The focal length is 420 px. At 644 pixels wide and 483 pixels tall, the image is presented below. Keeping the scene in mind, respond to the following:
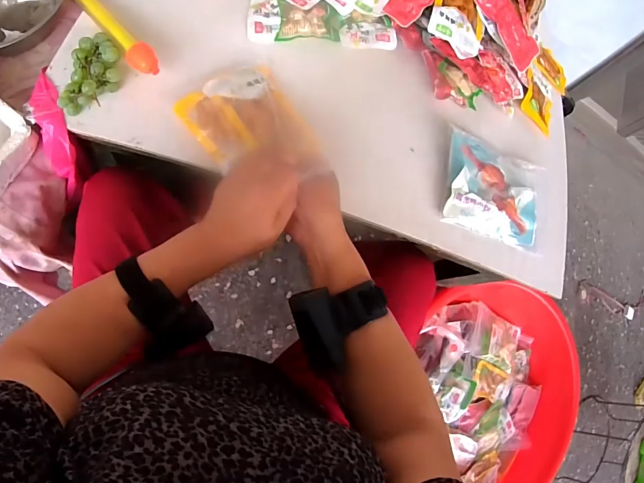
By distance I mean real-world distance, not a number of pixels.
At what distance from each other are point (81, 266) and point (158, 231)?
0.118 meters

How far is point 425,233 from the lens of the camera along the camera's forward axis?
51.9 cm

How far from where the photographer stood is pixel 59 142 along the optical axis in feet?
1.351

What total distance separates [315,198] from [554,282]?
42.9 cm

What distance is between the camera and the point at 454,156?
0.534 meters

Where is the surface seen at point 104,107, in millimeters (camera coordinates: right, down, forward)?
(-255, -169, 438)

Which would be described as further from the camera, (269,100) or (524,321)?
(524,321)

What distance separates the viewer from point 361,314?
0.372 metres

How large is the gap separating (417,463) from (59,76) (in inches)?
22.73

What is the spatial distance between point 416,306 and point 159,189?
1.287ft

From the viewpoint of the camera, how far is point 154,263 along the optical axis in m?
0.332

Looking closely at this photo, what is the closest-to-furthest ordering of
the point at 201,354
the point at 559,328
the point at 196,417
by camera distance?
the point at 196,417 < the point at 201,354 < the point at 559,328

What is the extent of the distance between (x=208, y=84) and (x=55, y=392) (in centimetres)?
36.9

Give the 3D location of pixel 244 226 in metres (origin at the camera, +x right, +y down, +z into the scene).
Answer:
(-0.067, -0.013, 0.355)

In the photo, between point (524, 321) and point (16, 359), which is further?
point (524, 321)

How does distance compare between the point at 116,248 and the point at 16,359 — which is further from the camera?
the point at 116,248

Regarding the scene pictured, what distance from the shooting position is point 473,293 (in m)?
0.956

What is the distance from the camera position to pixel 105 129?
1.418 ft

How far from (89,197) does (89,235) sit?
48 mm

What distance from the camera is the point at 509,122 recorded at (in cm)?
59.8

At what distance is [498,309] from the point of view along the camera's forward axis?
1.024 m

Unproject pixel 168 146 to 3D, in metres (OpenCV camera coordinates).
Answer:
(-0.172, -0.111, 0.445)

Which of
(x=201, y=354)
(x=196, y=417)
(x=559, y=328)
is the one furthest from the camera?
(x=559, y=328)
